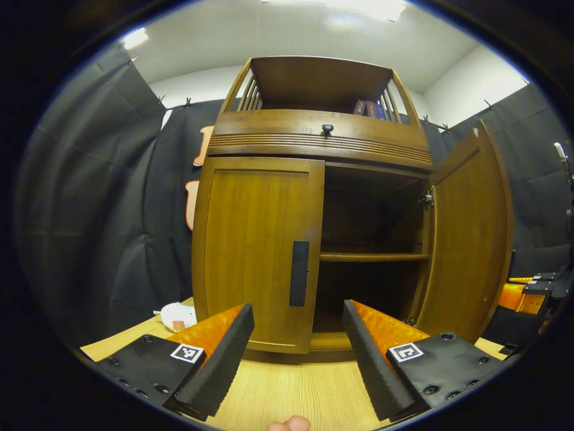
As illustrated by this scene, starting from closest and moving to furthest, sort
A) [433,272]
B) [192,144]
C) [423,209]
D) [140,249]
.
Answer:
[433,272]
[423,209]
[140,249]
[192,144]

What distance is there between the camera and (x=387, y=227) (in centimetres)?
62.6

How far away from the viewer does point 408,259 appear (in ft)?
1.175

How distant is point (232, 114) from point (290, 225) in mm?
357

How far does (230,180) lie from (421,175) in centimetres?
44.4

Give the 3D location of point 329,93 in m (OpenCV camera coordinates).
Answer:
(0.192, -0.657, 0.718)

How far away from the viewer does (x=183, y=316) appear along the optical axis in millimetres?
467

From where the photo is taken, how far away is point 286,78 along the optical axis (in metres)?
0.640

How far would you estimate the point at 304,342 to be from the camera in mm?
354

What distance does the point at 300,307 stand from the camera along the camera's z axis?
361 mm

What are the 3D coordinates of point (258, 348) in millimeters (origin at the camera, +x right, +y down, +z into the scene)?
(-77, 367, 359)

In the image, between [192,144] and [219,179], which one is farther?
[192,144]

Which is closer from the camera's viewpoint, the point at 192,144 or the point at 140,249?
the point at 140,249

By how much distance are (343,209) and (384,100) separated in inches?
22.52

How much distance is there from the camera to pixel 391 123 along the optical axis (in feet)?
1.243

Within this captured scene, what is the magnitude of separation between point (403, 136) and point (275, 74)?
63.4cm

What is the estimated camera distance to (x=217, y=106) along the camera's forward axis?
3.333 feet
